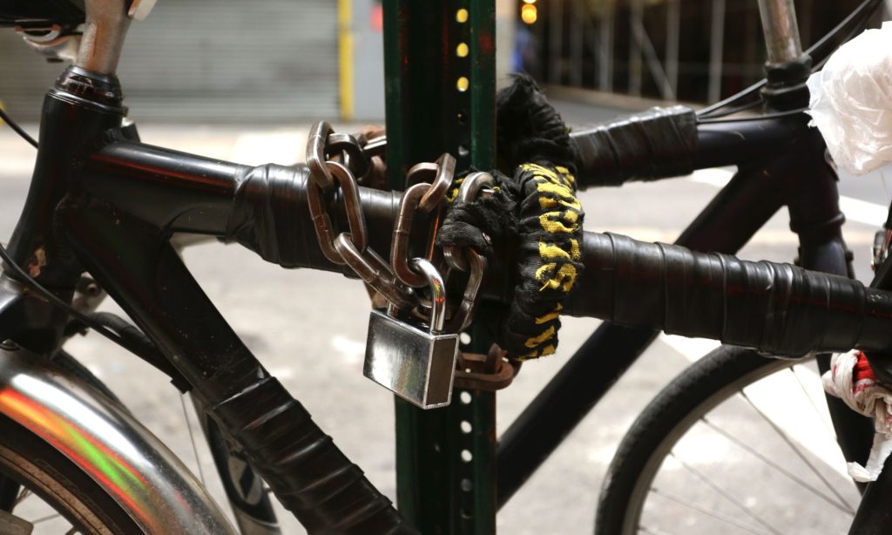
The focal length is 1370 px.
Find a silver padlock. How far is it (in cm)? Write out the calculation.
Pixel: (415, 349)
Endpoints: (409, 402), (422, 259)
Size in pixels = √((422 - 409)² + (402 - 259)²) = 144 px
Physical size ≈ 9.5 cm
Depth = focal length · physical size / size in pixels = 1370 · 9.5 / 144 = 90.4 cm
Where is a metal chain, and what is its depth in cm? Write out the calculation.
Pixel: (354, 242)
Endpoints: (320, 123), (429, 308)
Size in pixels = √((429 - 320)² + (308 - 123)²) = 215 px
Physical size ≈ 14.4 cm
Depth = focal length · physical size / size in pixels = 1370 · 14.4 / 215 = 91.8 cm
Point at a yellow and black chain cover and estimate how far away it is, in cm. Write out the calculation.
Pixel: (544, 257)
Endpoints: (531, 356), (555, 165)
Size in pixels = √((555 - 531)² + (356 - 165)²) = 193 px
Physical size ≈ 13.1 cm
Depth = focal length · physical size / size in pixels = 1370 · 13.1 / 193 = 93.0 cm
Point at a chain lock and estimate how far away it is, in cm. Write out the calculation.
Pixel: (406, 317)
Endpoints: (326, 122), (446, 403)
Size in pixels = √((446 - 326)² + (403 - 122)²) = 306 px
Physical size ≈ 20.5 cm
Depth = focal length · physical size / size in pixels = 1370 · 20.5 / 306 = 91.8 cm
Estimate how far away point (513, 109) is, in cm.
112.7
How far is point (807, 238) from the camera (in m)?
1.226
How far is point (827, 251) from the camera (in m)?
1.216
